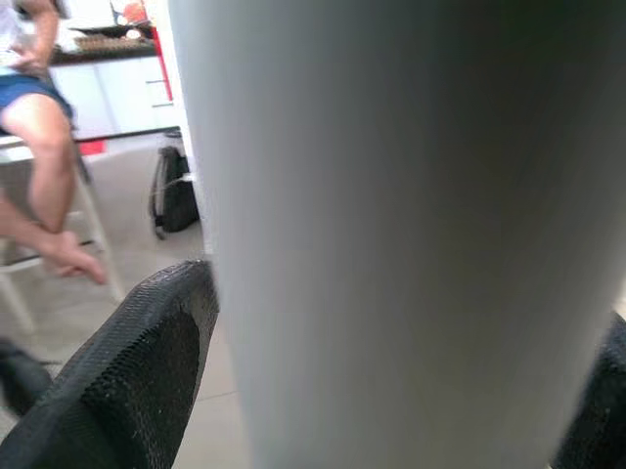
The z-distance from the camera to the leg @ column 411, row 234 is 4.6cm.
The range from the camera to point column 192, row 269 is 7.9cm.
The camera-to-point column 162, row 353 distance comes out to 6.3cm.
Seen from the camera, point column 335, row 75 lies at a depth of 4.0cm.
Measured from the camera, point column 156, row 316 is 6.4cm away.
